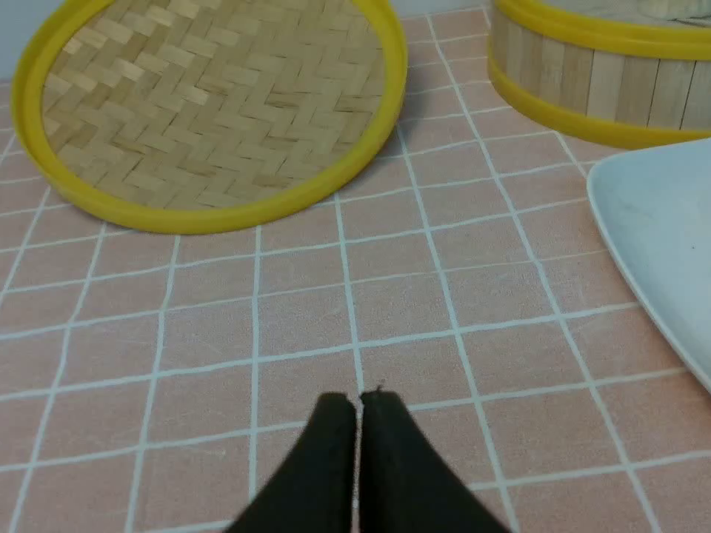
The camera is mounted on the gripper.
> Along the camera's viewing axis, how much farther is the plate at 673,215 than the surface at 404,346, in inches? A rough figure will do.
2 inches
> So how far away from us is the surface at 585,440 in this picture?
[a] 22 inches
[b] 10 inches
b
> distance from camera to the surface at 395,328?
[a] 12 inches
[b] 8 inches
[c] 19 inches
[d] 5 inches
a
> Along the viewing direction, how far away is the surface at 568,406?
[a] 18 inches
[b] 4 inches
[c] 11 inches
[d] 7 inches
c
> Measure how far the surface at 585,440 and the plate at 673,215 are from each other.
[a] 20 inches
[b] 6 inches
[c] 11 inches
[d] 3 inches
b
> which one is more distant the surface at 475,213 or the surface at 246,365
[a] the surface at 246,365
[b] the surface at 475,213
b
